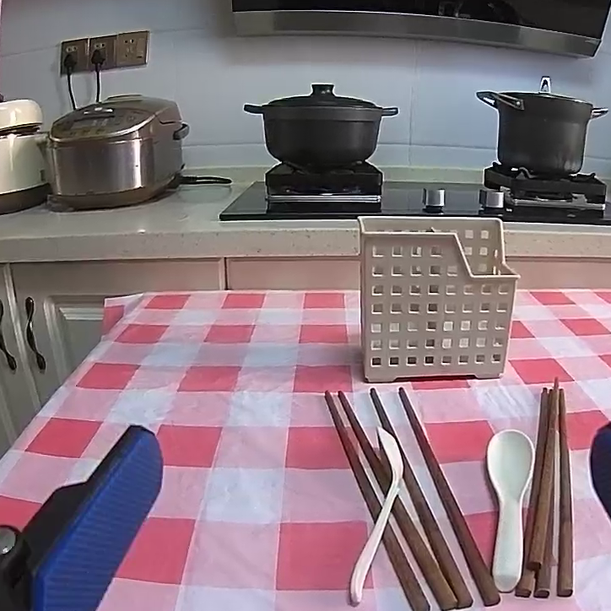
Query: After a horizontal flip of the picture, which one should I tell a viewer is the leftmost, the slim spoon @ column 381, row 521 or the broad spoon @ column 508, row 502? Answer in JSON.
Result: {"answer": "the broad spoon"}
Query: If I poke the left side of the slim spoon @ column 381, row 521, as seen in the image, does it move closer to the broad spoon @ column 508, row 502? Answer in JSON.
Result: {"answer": "yes"}
